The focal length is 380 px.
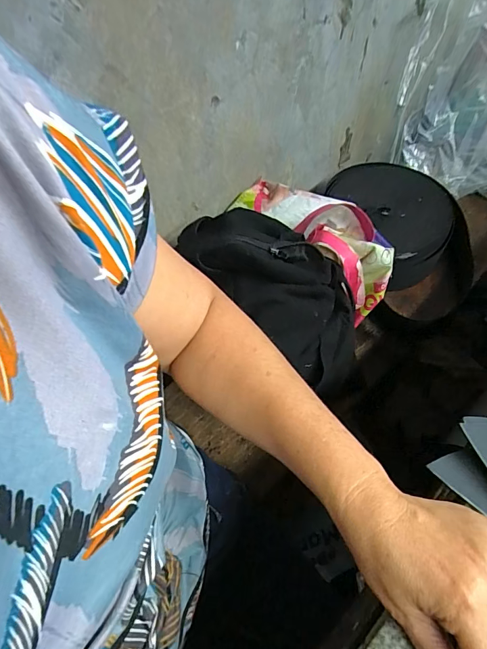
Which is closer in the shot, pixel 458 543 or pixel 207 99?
pixel 458 543

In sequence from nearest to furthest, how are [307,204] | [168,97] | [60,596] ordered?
[60,596]
[168,97]
[307,204]

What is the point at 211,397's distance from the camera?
299 millimetres

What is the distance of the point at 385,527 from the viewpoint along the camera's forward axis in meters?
0.20

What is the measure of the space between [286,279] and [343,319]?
11.0 centimetres

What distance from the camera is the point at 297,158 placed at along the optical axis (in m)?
0.68

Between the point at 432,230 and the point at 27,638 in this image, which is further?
the point at 432,230

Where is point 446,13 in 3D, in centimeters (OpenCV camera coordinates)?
(30.3, -44.5, 60.2)

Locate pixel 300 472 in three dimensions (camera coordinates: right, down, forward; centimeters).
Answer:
(4.1, 10.5, 24.7)

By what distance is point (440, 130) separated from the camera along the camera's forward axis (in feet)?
2.27

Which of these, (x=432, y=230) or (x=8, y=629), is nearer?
(x=8, y=629)

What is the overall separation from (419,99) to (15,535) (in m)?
0.78

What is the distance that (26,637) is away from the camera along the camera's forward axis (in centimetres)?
17.9

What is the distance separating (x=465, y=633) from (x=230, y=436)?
42.8 cm

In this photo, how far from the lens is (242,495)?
0.46 m

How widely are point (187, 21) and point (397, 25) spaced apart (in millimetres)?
390

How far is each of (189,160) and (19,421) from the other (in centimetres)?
45.4

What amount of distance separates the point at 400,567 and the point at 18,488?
0.20m

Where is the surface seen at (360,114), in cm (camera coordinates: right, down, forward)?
(21.5, -36.0, 71.5)

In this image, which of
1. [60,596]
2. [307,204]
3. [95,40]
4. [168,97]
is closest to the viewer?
[60,596]

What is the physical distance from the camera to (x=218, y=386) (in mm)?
296

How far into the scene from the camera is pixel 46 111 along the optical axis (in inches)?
7.56

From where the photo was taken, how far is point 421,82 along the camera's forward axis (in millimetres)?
648
